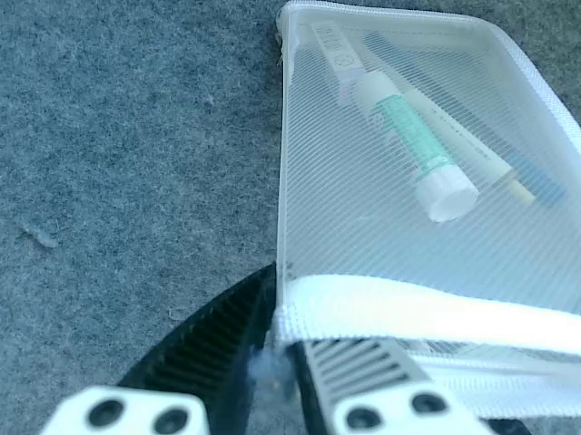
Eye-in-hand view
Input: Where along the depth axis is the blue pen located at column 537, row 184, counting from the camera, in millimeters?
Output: approx. 187 mm
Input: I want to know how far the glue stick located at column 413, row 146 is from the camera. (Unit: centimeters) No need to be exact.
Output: approx. 18 cm
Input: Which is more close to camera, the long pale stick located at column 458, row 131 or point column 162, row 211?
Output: the long pale stick located at column 458, row 131
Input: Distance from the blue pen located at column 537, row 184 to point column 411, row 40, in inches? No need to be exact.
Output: approx. 4 in
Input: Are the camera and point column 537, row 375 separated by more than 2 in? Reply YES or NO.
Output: YES
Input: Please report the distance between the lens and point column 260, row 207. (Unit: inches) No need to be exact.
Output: approx. 10 in
